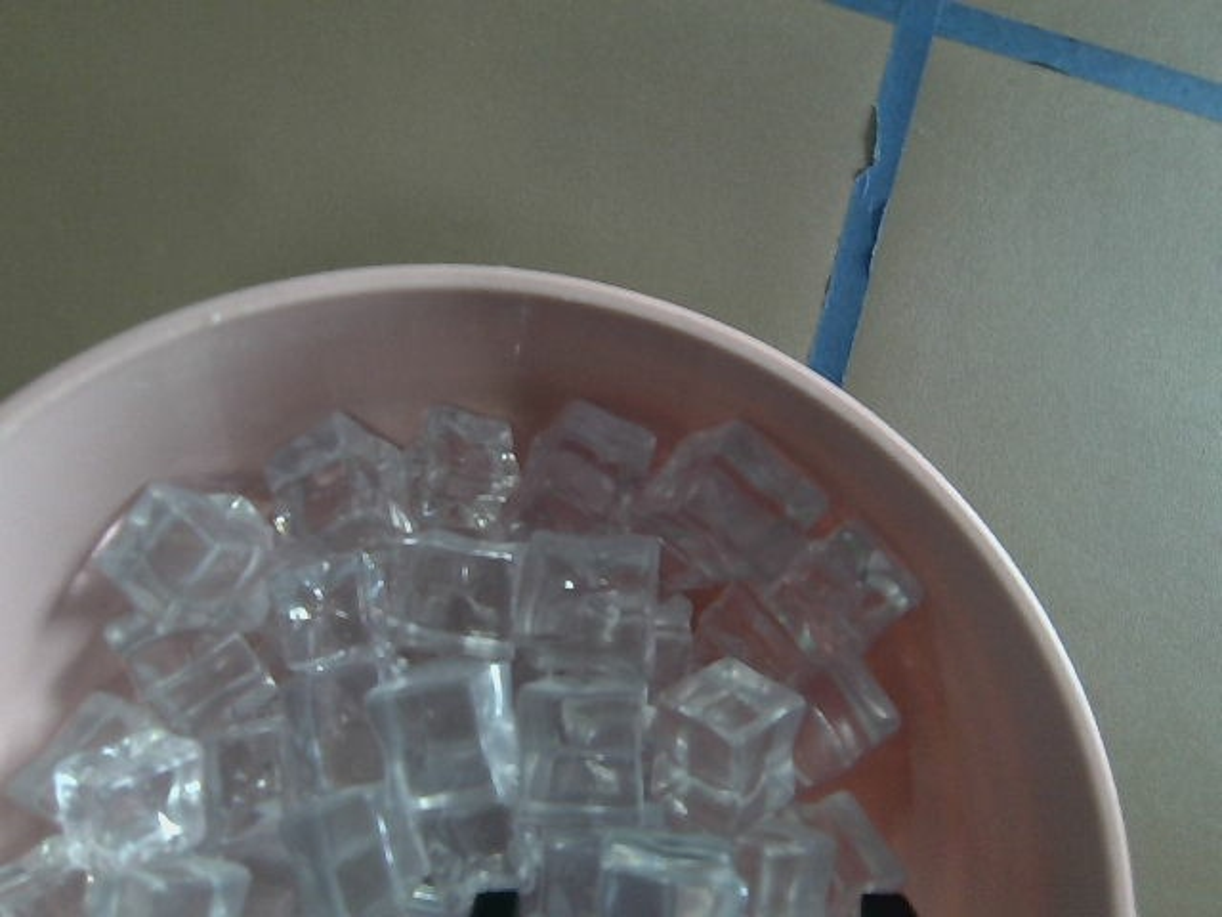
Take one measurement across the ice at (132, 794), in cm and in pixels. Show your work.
Real size ≈ 2.1 cm
Opposite edges: (120, 742), (147, 859)
Size in pixels = √((147 - 120)² + (859 - 742)²) = 120 px
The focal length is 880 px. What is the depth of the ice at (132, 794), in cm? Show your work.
Depth = focal length · real size / size in pixels = 880 · 2.1 / 120 = 15.4 cm
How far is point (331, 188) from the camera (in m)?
0.222
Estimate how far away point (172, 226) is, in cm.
22.0
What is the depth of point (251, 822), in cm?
16.3
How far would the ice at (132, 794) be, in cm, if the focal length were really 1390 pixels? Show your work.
Depth = focal length · real size / size in pixels = 1390 · 2.1 / 120 = 24.3 cm
